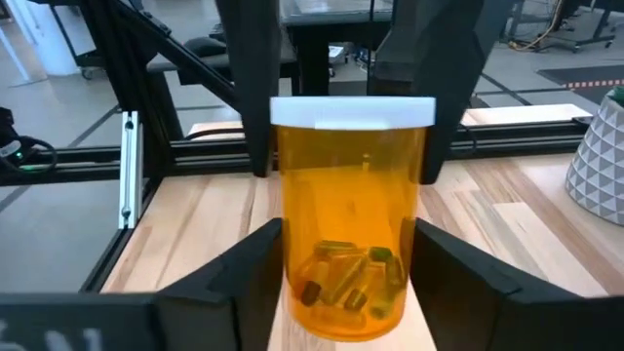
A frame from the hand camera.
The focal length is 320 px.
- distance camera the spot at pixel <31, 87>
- 302.5 cm
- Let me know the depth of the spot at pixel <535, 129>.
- 52.7 cm
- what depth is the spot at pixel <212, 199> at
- 43.1 cm
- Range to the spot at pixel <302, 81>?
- 92.4 cm
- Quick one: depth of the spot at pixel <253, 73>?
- 8.6 cm
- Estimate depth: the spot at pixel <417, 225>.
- 9.7 cm
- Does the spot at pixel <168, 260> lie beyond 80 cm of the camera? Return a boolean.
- false
